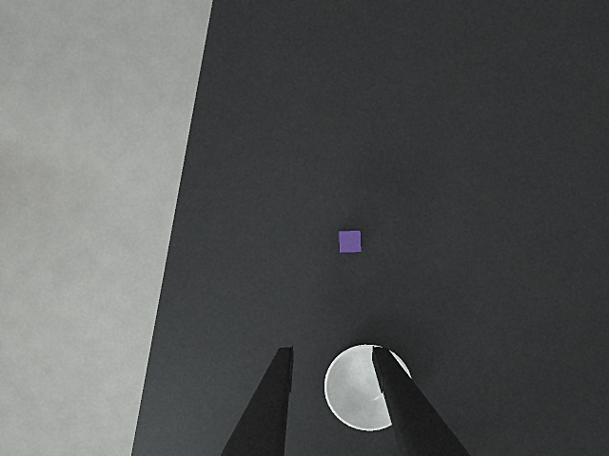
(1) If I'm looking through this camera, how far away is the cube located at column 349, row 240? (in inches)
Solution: about 16.7 in
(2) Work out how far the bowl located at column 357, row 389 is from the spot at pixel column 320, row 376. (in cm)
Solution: about 5.4 cm
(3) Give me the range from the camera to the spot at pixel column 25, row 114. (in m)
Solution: about 1.175 m
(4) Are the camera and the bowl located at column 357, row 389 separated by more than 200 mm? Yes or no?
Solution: yes
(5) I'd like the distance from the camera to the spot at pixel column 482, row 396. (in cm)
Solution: about 44.7 cm
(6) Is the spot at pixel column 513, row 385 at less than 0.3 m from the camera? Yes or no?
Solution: no
